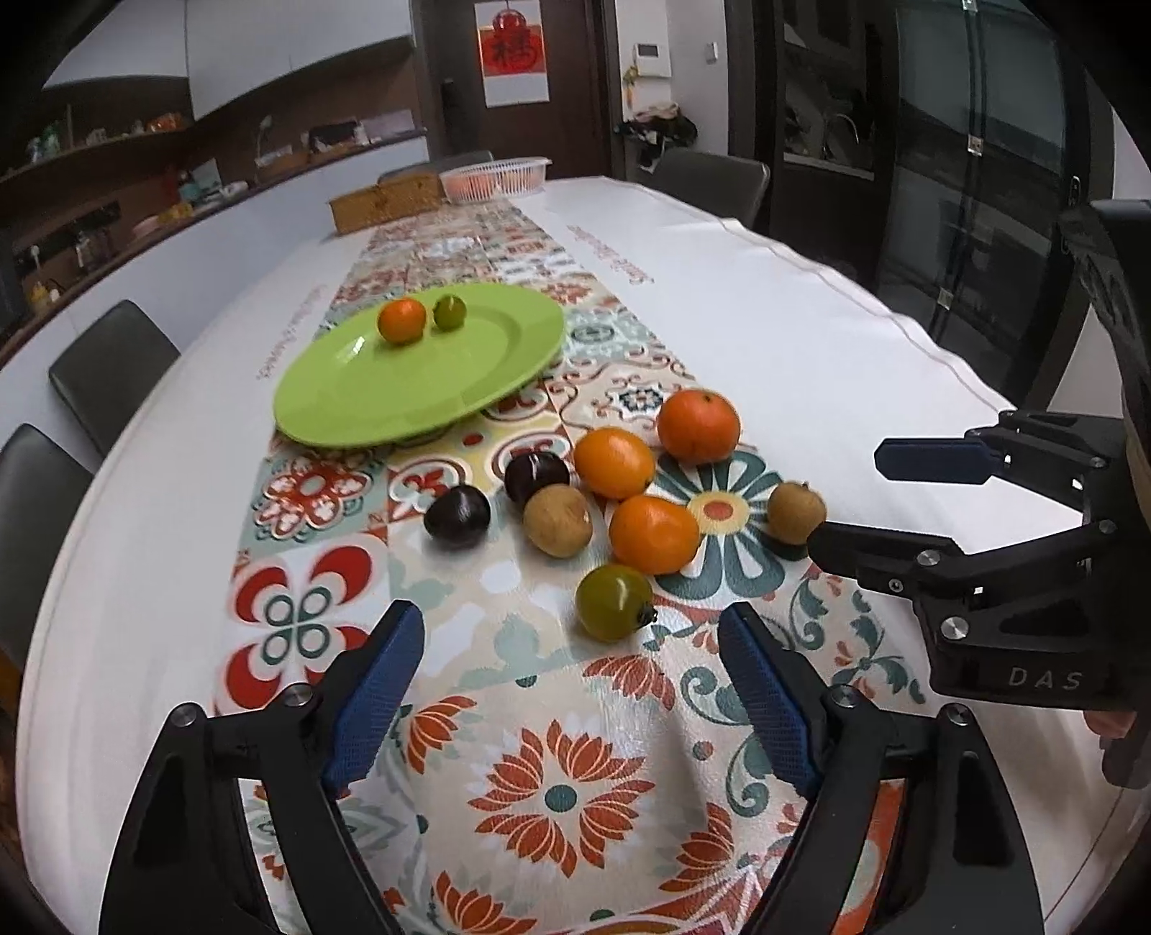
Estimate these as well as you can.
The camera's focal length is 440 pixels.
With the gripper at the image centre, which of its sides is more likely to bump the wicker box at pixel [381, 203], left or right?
left
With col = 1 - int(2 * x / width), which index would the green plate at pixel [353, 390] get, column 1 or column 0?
column 1
